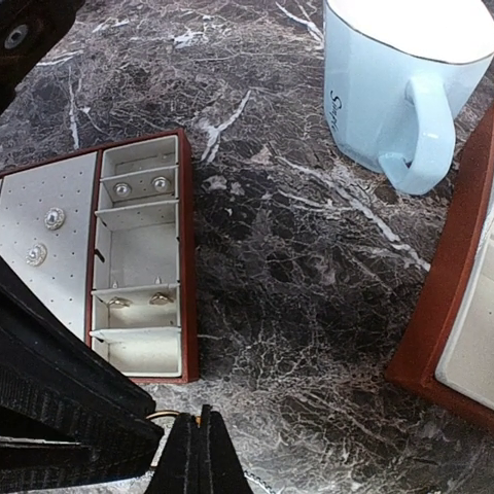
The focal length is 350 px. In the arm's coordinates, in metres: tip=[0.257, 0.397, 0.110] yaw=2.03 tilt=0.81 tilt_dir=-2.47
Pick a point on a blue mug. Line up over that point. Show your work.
Blue mug: pixel (393, 100)
Spot straight below the gripper: (237, 399)
Gap right in the picture ≈ 0.085 m
Gap up in the picture ≈ 0.120 m
Picture right, in the arm's axes = (cos(yaw), sin(yaw)) = (cos(2.03), sin(2.03)) = (-0.443, 0.896)
Picture up, in the arm's axes = (-sin(yaw), cos(yaw)) = (-0.896, -0.443)
Move = gap right × picture right + gap up × picture up = 0.085 × (-0.443, 0.896) + 0.120 × (-0.896, -0.443) = (-0.145, 0.023) m
New position = tip + move = (0.257, 0.397) + (-0.145, 0.023) = (0.112, 0.420) m
Distance to move = √((-0.145)² + 0.023²) = 0.147 m
Lined up before moving (within 0.02 m)? 0.147 ≥ 0.02, so no
